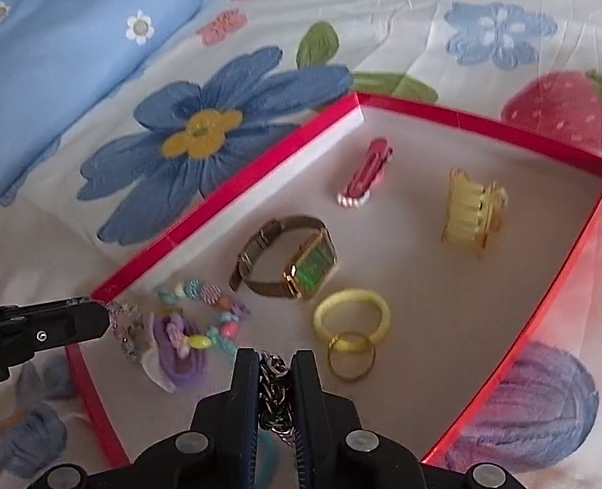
**Question:** Checking: how far is the spot at pixel (103, 436) from my camera right now?
**Answer:** Its depth is about 17.0 cm.

**Question:** Checking: how far is the spot at pixel (509, 97) from my camera right now?
**Answer:** Its depth is about 29.7 cm.

**Question:** Checking: how far is the spot at pixel (327, 200) from my camera right now?
**Answer:** Its depth is about 27.9 cm.

**Question:** Checking: how far is the spot at pixel (114, 391) from my camera right now?
**Answer:** Its depth is about 21.5 cm.

